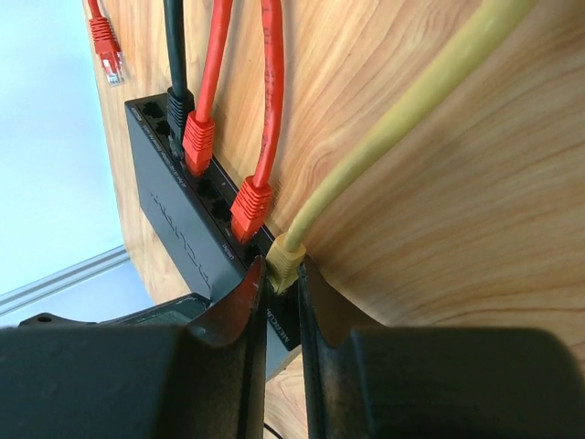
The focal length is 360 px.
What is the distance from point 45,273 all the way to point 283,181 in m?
0.720

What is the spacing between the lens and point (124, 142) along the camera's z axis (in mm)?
353

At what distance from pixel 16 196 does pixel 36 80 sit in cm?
18.5

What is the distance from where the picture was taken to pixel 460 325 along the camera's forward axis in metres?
0.097

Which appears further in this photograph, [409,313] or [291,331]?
[291,331]

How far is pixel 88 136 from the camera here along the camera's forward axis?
0.424 metres

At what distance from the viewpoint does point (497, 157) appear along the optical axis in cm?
7.2

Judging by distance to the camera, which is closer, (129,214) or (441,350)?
(441,350)

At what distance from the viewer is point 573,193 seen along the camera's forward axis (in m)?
0.063

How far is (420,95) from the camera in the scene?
6.9 cm

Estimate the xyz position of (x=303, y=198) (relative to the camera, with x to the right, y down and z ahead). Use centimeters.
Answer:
(0.6, -0.8, 13.5)

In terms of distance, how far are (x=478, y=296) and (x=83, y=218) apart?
61.8 centimetres

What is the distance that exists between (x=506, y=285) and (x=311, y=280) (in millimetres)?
54

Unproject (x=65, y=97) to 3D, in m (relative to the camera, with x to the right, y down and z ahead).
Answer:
(-0.230, -0.124, 0.361)

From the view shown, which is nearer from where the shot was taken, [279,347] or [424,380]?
[424,380]

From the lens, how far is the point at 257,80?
0.426ft

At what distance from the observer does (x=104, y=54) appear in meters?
0.248
